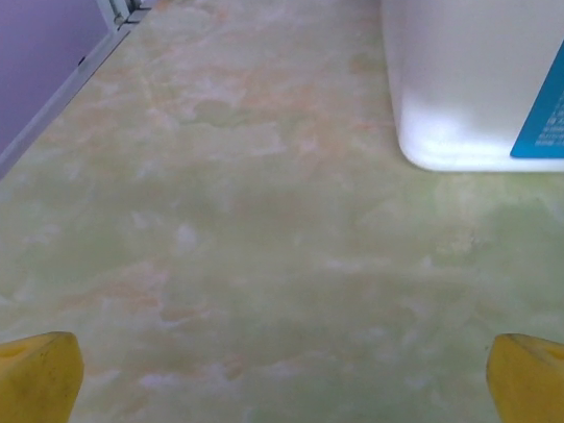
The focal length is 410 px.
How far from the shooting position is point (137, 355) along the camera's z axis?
0.552 ft

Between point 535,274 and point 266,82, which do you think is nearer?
point 535,274

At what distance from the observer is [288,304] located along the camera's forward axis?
6.95 inches

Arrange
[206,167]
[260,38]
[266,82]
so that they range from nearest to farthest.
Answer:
[206,167] → [266,82] → [260,38]

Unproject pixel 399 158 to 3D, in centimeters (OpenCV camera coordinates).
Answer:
(6.5, -2.9, 22.5)

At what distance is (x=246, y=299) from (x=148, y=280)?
48 mm

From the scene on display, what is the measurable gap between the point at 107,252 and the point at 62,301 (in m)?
0.030

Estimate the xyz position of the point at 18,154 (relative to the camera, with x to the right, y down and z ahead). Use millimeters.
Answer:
(-199, -43, 303)

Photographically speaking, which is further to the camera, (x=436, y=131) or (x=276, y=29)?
(x=276, y=29)

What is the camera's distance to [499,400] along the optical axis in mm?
91

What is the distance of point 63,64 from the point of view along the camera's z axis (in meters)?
0.387

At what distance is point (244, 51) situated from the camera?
0.316 metres

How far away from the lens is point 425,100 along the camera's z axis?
0.584 feet

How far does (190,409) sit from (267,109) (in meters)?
0.181

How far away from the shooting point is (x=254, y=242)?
199 millimetres

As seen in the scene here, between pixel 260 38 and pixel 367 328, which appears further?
pixel 260 38

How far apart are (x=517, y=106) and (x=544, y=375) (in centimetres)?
12.7

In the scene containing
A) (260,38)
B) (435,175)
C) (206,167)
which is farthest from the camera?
(260,38)

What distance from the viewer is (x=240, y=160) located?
0.237 metres

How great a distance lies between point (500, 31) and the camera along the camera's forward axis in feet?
0.469

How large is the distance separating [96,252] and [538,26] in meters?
0.210

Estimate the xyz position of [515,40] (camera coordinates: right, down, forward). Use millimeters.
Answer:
(83, -61, 144)
